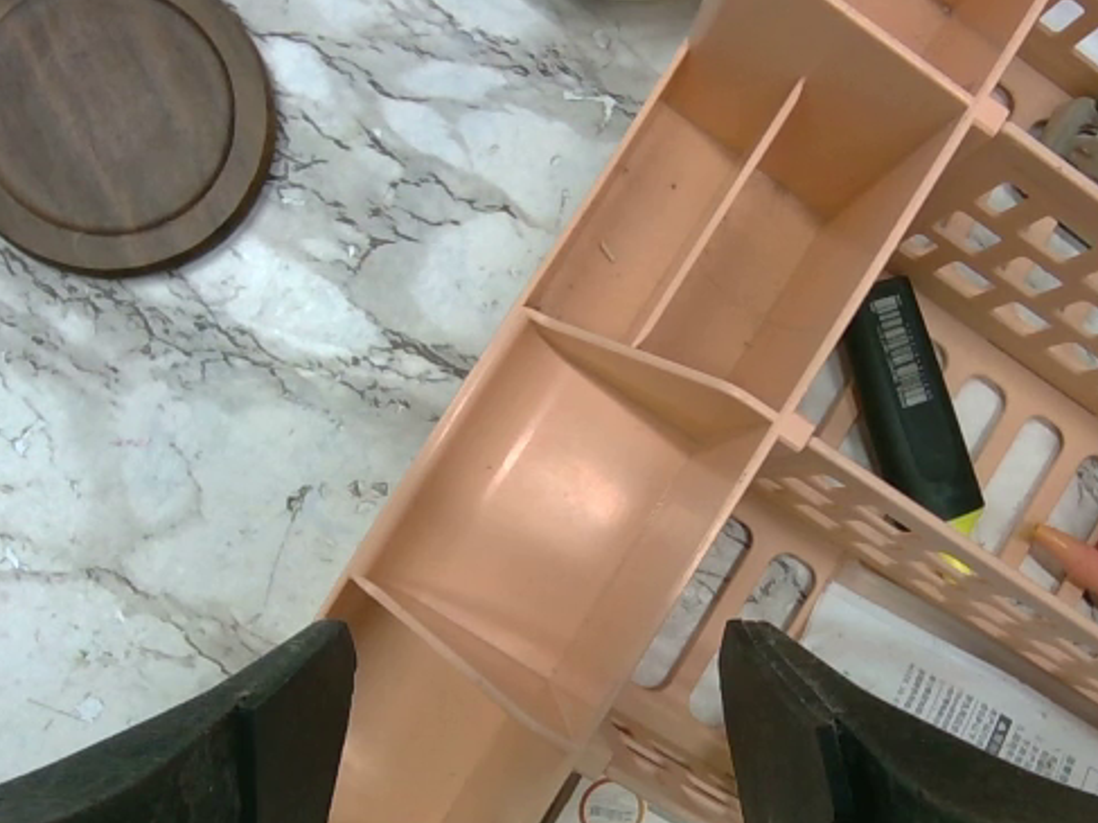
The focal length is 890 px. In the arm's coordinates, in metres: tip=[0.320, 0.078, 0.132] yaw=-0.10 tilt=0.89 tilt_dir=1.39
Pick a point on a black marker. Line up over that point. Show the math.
Black marker: at (911, 397)
Spot straight below the gripper: (508, 595)
Gap right in the image ≈ 0.118 m
Gap up in the image ≈ 0.057 m
Image right, in the arm's axes = (cos(yaw), sin(yaw)) = (cos(-0.10), sin(-0.10)) = (0.995, -0.100)
Image up, in the arm's axes = (-sin(yaw), cos(yaw)) = (0.100, 0.995)
Move = gap right · image right + gap up · image up = 0.118 · (0.995, -0.100) + 0.057 · (0.100, 0.995) = (0.123, 0.045) m
Goal = tip + move = (0.320, 0.078) + (0.123, 0.045) = (0.443, 0.123) m
Length of the move = √(0.123² + 0.045²) = 0.131 m
Lined up already (within 0.02 m)? 0.131 ≥ 0.02, so no
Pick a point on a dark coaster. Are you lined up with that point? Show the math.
Dark coaster: at (102, 118)
Spot straight below the gripper: (508, 595)
Gap right in the image ≈ -0.112 m
Gap up in the image ≈ 0.133 m
Image right, in the arm's axes = (cos(yaw), sin(yaw)) = (cos(-0.10), sin(-0.10)) = (0.995, -0.100)
Image up, in the arm's axes = (-sin(yaw), cos(yaw)) = (0.100, 0.995)
Move = gap right · image right + gap up · image up = -0.112 · (0.995, -0.100) + 0.133 · (0.100, 0.995) = (-0.098, 0.144) m
Goal = tip + move = (0.320, 0.078) + (-0.098, 0.144) = (0.222, 0.222) m
Length of the move = √((-0.098)² + 0.144²) = 0.174 m
Lined up (within 0.02 m)? 0.174 ≥ 0.02, so no
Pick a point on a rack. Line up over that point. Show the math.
Rack: at (618, 481)
Spot straight below the gripper: (508, 595)
Gap right in the image ≈ 0.030 m
Gap up in the image ≈ 0.031 m
Image right, in the arm's axes = (cos(yaw), sin(yaw)) = (cos(-0.10), sin(-0.10)) = (0.995, -0.100)
Image up, in the arm's axes = (-sin(yaw), cos(yaw)) = (0.100, 0.995)
Move = gap right · image right + gap up · image up = 0.030 · (0.995, -0.100) + 0.031 · (0.100, 0.995) = (0.033, 0.028) m
Goal = tip + move = (0.320, 0.078) + (0.033, 0.028) = (0.353, 0.106) m
Length of the move = √(0.033² + 0.028²) = 0.043 m
Lined up already (within 0.02 m)? 0.043 ≥ 0.02, so no
